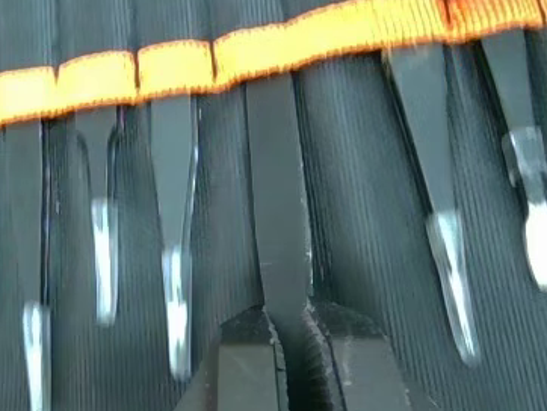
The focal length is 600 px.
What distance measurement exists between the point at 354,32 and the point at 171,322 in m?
0.06

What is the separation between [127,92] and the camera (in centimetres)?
11.7

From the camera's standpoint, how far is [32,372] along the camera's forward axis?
10.5 centimetres

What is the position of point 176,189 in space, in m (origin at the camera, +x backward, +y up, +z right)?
(-0.112, 0.003, -0.018)

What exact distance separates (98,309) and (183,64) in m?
0.05

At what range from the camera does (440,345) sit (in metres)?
0.10

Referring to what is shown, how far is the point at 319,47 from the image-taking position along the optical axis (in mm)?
116

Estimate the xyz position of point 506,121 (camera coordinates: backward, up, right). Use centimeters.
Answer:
(-11.1, 1.5, 4.2)

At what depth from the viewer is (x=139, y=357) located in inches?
4.14

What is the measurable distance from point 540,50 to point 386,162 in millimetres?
36

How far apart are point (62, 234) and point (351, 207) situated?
0.180 feet

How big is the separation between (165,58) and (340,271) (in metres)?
0.05

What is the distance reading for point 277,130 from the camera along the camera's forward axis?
11.5 centimetres

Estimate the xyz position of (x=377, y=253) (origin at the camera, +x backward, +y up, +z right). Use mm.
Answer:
(-106, -9, 18)

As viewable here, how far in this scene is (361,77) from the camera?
116mm

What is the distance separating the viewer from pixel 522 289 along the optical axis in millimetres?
104

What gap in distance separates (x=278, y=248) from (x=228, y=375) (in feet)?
0.12

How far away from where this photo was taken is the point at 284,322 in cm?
9.6
